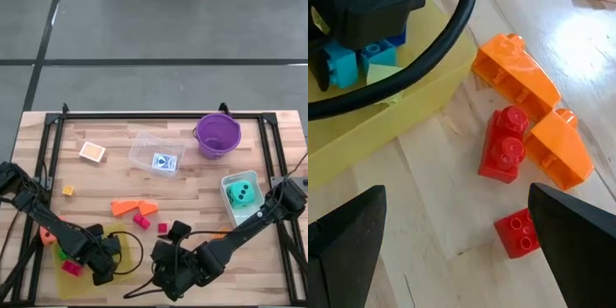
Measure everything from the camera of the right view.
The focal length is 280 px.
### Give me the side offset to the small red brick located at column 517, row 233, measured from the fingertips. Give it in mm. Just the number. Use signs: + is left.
-53

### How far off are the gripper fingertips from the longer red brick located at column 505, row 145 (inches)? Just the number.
5.1

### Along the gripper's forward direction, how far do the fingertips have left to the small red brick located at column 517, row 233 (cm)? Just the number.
8.7

